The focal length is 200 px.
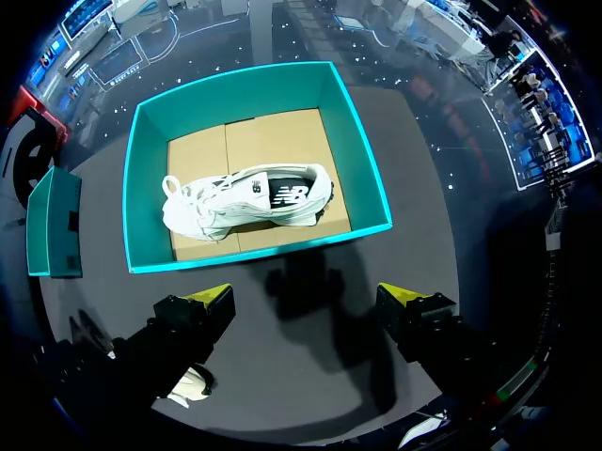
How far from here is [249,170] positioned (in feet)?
0.865

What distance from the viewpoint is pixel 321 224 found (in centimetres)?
36.6

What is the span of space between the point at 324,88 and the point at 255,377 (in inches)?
23.77

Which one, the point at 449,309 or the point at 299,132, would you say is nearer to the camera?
the point at 449,309

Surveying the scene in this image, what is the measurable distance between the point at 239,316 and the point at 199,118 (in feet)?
1.306

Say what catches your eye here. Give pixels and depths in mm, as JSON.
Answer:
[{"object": "white shoe", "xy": [250, 199], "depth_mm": 259}]

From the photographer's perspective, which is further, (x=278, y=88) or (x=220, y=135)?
(x=220, y=135)

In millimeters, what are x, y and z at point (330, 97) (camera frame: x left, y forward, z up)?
(-47, 319, 220)

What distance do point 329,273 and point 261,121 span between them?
1.117 feet

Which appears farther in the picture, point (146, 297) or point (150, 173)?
point (146, 297)

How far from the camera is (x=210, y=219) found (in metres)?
0.266

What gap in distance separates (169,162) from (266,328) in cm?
39.7

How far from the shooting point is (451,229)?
16.09 inches

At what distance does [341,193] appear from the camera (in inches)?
14.98

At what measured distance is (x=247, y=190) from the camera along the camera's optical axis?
0.862 ft

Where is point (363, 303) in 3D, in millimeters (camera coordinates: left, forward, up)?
(-115, 356, -171)

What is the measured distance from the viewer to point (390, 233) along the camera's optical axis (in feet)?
1.264

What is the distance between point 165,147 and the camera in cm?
34.1
